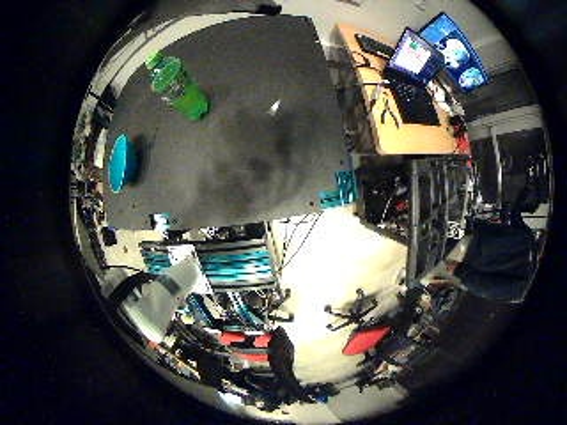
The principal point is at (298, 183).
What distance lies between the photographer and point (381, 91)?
41.8 centimetres

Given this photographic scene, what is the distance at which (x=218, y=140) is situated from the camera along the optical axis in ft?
0.908

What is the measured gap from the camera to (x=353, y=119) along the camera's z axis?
0.906m

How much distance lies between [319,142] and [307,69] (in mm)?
249

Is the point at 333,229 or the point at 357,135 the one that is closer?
the point at 357,135

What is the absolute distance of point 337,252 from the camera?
129.0 centimetres

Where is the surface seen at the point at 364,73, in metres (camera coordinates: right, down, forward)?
(0.219, -0.430, 0.404)

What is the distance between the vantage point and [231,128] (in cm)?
28.4

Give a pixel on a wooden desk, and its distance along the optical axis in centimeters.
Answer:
(404, 137), 42.7 centimeters

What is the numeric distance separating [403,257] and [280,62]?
2433 millimetres

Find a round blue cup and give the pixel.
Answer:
[119, 163]

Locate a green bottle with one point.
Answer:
(178,85)

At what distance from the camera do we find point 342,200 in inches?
13.87

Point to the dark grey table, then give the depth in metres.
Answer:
[266, 133], 0.302 metres

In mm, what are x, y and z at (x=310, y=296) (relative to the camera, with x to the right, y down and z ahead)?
(27, 1284, 1202)

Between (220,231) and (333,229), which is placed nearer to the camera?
(220,231)

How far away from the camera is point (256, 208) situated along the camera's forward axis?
289 mm

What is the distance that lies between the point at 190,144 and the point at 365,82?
0.604 m

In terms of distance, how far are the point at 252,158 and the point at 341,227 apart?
4.059 ft

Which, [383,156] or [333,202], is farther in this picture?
[383,156]

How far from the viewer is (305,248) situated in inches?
47.73
